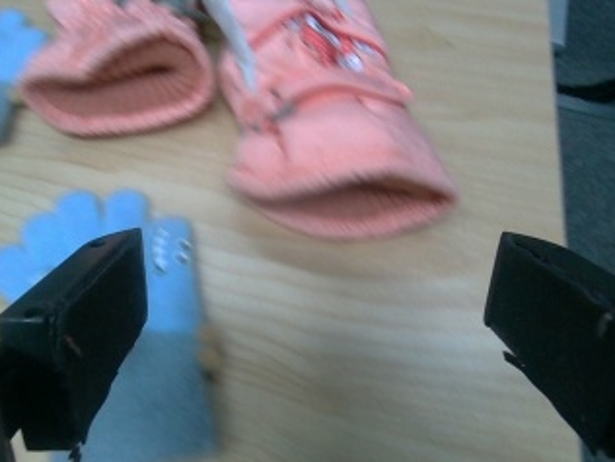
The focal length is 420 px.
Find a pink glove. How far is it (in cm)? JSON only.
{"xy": [117, 80], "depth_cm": 21.8}
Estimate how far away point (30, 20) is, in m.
0.30
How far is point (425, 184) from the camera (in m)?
0.17
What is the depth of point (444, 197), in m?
0.19
